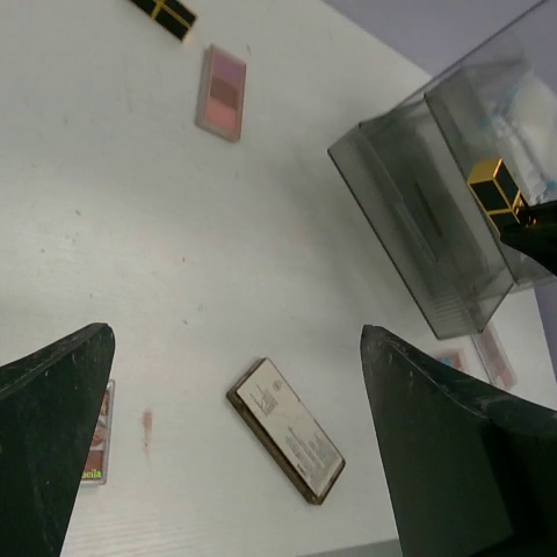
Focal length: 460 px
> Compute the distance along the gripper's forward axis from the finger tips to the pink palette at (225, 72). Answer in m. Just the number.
0.405
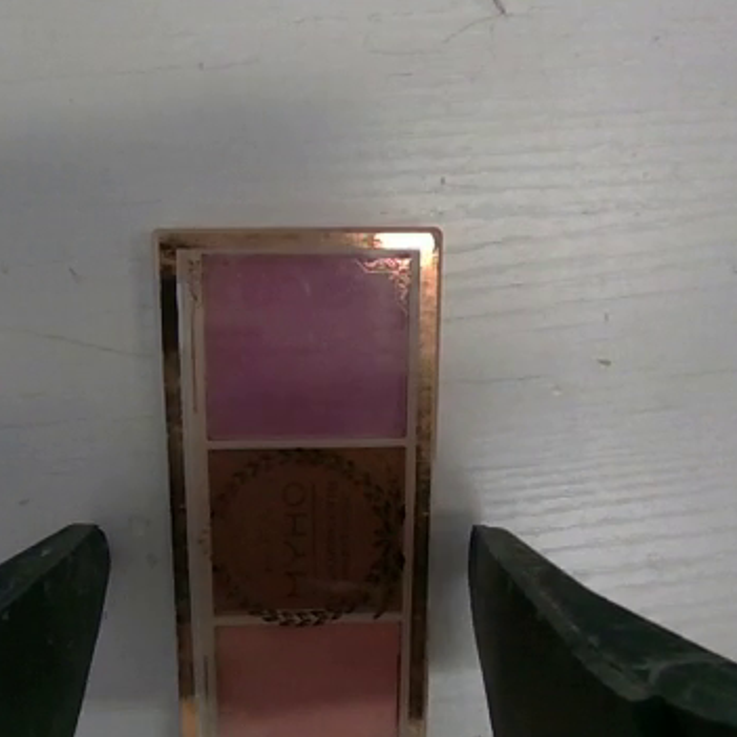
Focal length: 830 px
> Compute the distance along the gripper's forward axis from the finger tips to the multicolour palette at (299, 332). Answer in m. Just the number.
0.021
